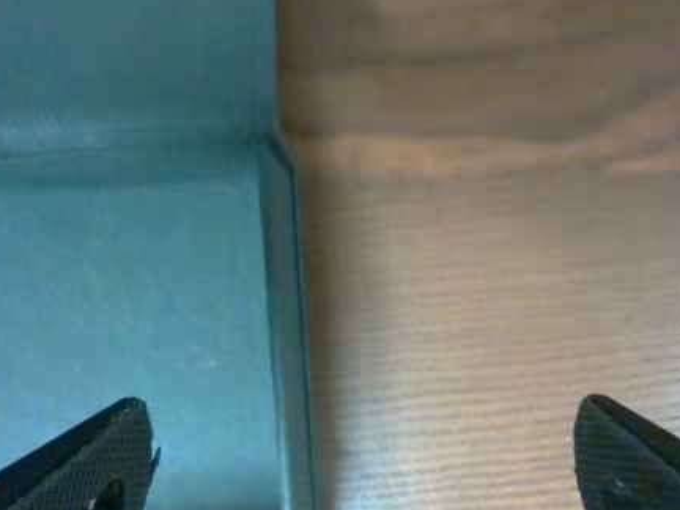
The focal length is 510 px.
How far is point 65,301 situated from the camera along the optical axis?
20.1 cm

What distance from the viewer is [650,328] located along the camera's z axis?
8.31 inches

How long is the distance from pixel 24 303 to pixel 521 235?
0.20 metres

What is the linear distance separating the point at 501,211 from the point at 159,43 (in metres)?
0.15

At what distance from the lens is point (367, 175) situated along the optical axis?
0.667 feet

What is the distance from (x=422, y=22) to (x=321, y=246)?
9.7cm

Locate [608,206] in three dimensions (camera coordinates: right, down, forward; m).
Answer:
(0.111, -0.020, 0.207)

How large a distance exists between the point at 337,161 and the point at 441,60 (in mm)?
58

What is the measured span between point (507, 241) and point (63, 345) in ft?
0.59

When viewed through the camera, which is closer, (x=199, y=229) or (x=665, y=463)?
(x=665, y=463)

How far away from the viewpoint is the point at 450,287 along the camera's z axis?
0.21 m

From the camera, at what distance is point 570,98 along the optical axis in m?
0.20

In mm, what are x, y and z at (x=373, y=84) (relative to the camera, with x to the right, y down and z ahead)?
(14, -68, 201)

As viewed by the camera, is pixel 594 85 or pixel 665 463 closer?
pixel 665 463

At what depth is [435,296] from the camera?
0.21m

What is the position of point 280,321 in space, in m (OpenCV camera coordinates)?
(-0.023, 0.027, 0.205)

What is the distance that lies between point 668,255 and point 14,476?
0.759 ft

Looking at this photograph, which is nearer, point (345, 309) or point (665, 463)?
point (665, 463)

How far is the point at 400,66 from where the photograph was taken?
7.90 inches

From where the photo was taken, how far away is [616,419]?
8.0cm

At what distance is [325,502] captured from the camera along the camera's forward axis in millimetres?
212
